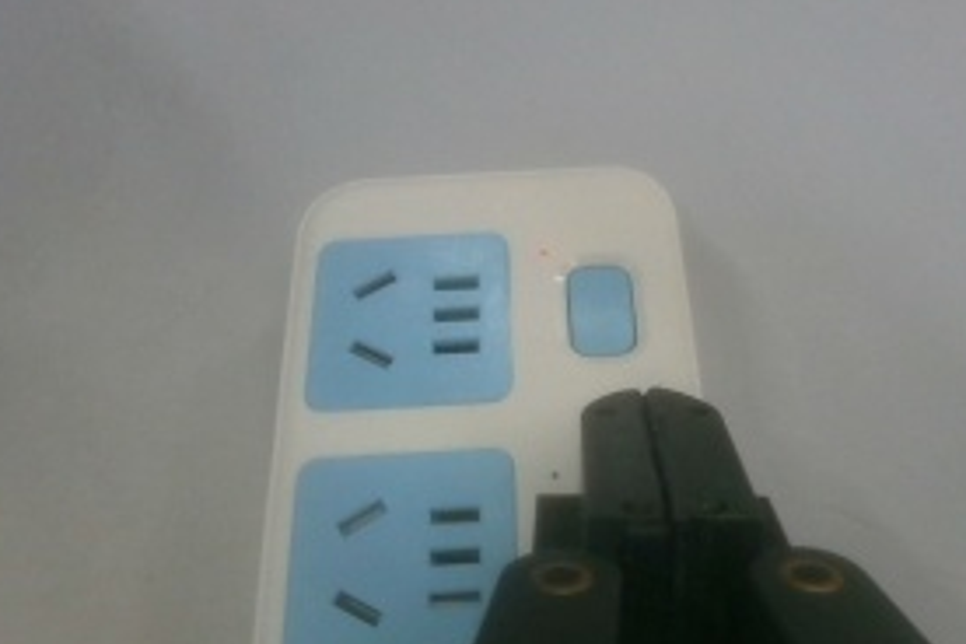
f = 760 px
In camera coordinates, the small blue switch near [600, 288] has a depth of 13.4 cm.
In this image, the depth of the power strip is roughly 13.2 cm.
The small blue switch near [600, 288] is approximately 1.2 cm in width.
